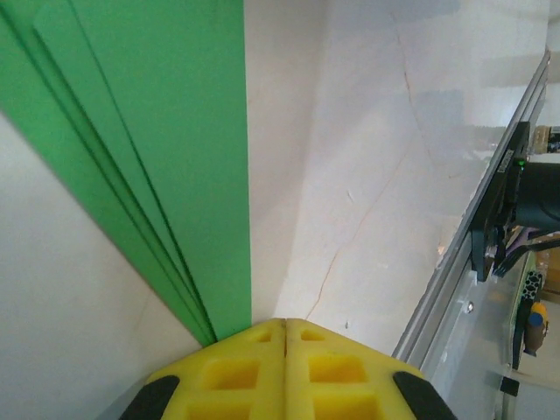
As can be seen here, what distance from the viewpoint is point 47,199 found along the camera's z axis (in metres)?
0.051

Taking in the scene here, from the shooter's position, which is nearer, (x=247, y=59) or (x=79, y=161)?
(x=79, y=161)

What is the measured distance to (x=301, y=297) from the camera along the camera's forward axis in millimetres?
106

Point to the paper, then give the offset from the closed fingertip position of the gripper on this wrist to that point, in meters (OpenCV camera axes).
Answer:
(167,131), offset (-0.022, -0.049, -0.030)

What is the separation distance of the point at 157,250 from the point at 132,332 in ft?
0.053

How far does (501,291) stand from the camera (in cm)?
46.0

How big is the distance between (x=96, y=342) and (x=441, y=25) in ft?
0.604

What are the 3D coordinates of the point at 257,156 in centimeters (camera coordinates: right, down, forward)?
(-0.5, -1.3, 8.3)

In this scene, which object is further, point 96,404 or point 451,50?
point 451,50

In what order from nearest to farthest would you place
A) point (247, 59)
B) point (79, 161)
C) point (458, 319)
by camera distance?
point (79, 161)
point (247, 59)
point (458, 319)

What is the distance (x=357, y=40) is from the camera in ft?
0.356

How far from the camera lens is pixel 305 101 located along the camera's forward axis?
94 millimetres

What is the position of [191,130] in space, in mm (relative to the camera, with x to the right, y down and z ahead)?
(-17, -15, 67)

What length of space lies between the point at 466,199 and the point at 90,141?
251mm

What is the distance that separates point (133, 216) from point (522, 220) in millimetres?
356

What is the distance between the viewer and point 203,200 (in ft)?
0.235

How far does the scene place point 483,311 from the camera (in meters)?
0.363

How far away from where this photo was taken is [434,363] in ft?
0.781
